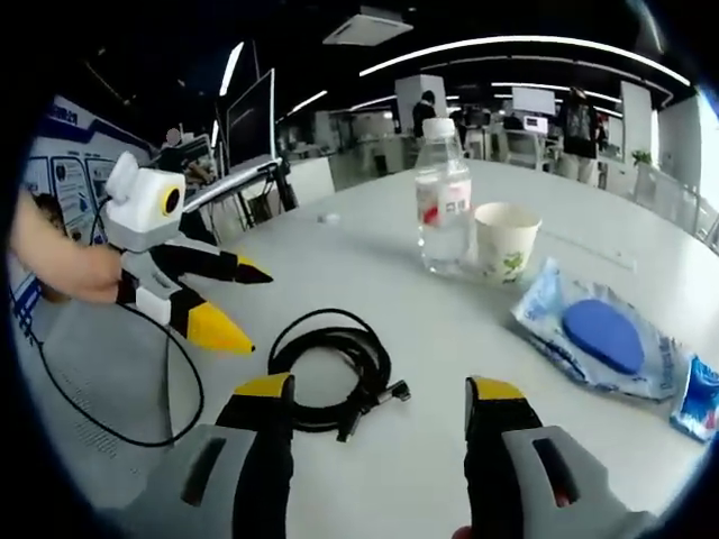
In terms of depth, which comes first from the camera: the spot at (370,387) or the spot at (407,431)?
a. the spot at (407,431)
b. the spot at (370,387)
a
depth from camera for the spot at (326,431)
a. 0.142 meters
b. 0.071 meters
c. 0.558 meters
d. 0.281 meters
a
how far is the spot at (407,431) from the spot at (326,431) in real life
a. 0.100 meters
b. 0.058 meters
b
